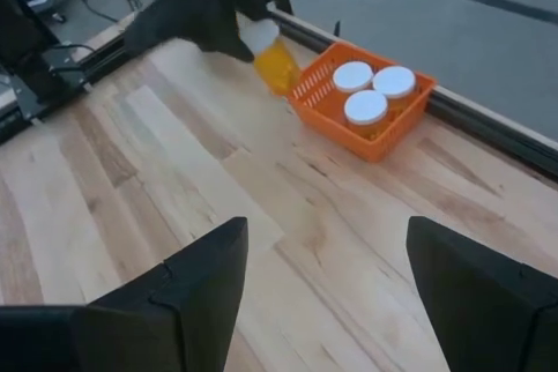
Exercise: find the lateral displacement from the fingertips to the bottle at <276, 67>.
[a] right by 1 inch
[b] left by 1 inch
b

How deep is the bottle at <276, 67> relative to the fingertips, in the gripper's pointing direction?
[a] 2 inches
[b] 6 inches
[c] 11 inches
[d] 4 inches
c

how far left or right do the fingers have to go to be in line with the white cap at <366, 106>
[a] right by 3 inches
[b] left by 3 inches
a

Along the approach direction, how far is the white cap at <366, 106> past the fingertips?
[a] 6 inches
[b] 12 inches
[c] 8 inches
b

